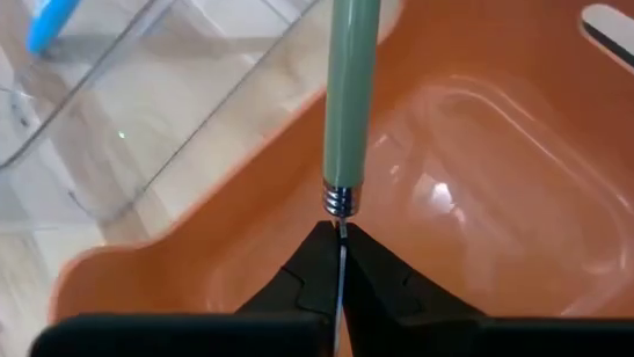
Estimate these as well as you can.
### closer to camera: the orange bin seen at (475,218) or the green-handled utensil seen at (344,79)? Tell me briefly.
That would be the green-handled utensil.

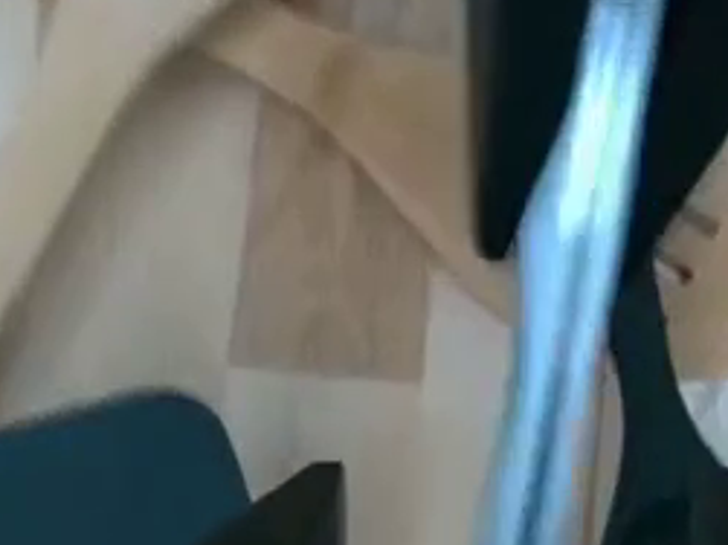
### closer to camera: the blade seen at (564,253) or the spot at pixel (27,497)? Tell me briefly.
That would be the blade seen at (564,253).

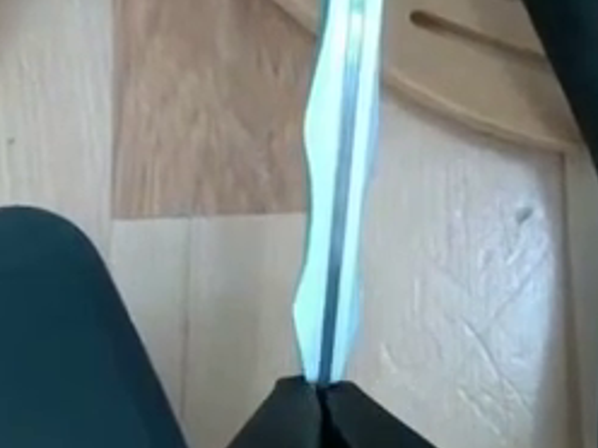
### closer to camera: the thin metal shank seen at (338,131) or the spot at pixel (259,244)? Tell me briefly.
That would be the thin metal shank seen at (338,131).

